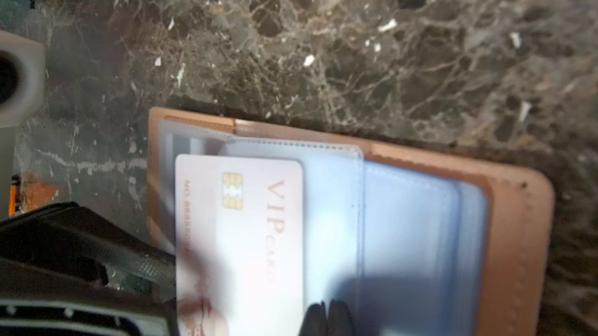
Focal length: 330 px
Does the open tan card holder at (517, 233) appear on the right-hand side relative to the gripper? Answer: yes
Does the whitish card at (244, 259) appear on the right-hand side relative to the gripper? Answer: no
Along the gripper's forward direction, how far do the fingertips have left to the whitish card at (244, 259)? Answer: 0.9 inches
